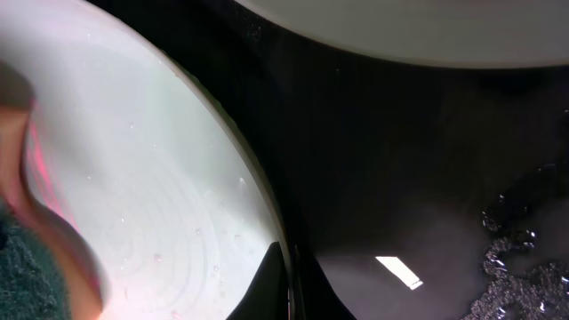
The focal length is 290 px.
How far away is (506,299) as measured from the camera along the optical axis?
3.30 inches

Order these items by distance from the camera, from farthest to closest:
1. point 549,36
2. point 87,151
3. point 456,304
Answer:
point 87,151 > point 456,304 > point 549,36

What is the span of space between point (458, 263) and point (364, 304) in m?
0.034

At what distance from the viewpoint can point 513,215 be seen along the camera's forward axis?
7.6 centimetres

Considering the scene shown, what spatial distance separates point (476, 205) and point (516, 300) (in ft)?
0.106

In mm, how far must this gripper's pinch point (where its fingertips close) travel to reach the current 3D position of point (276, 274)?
25

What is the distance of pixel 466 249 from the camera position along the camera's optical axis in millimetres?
83

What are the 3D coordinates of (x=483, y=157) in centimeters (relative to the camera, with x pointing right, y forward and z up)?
(5.2, 7.4, 0.0)

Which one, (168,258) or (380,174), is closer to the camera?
(380,174)

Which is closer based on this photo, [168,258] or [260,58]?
[260,58]

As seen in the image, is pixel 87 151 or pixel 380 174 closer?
pixel 380 174

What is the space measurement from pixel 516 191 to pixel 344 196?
4.4 centimetres

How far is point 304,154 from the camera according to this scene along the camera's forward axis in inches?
3.43

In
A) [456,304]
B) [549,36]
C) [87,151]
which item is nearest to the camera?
[549,36]

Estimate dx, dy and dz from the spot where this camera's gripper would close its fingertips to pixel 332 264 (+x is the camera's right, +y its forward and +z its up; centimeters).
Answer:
(1.7, 0.3, -0.1)

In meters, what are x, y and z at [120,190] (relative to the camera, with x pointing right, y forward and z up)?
(-0.063, 0.112, -0.012)

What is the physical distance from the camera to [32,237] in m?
0.135

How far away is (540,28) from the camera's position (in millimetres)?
63

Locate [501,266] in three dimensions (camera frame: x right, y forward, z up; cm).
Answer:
(6.3, 8.1, -3.1)

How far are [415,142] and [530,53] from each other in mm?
31

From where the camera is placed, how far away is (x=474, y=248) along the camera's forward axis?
0.268ft

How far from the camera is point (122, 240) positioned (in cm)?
12.0

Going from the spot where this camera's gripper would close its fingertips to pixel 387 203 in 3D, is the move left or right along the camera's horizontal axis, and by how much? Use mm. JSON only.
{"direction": "right", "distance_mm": 31}

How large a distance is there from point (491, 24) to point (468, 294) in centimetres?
7.6

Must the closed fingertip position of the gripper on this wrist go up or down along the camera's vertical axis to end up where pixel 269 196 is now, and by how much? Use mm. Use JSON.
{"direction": "up", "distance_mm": 23}

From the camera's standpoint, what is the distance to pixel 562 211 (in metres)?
0.072

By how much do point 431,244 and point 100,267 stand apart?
5.37 inches
